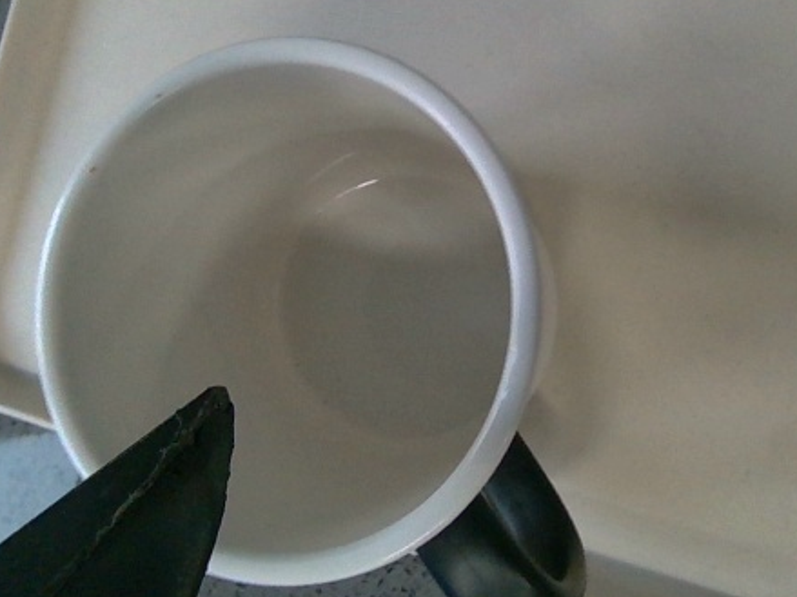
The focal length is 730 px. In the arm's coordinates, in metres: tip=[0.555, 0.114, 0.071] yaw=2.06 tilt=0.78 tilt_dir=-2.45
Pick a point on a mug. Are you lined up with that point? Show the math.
Mug: at (295, 231)
Spot straight below the gripper: (571, 419)
Gap right in the picture ≈ -0.081 m
Gap up in the picture ≈ 0.054 m
Picture right, in the arm's axes = (cos(yaw), sin(yaw)) = (cos(2.06), sin(2.06)) = (-0.470, 0.883)
Picture up, in the arm's axes = (-sin(yaw), cos(yaw)) = (-0.883, -0.470)
Move = gap right × picture right + gap up × picture up = -0.081 × (-0.470, 0.883) + 0.054 × (-0.883, -0.470) = (-0.010, -0.097) m
Target = tip + move = (0.555, 0.114) + (-0.010, -0.097) = (0.545, 0.017) m
Distance to move = √((-0.010)² + (-0.097)²) = 0.098 m
Lined up (within 0.02 m)? 0.098 ≥ 0.02, so no
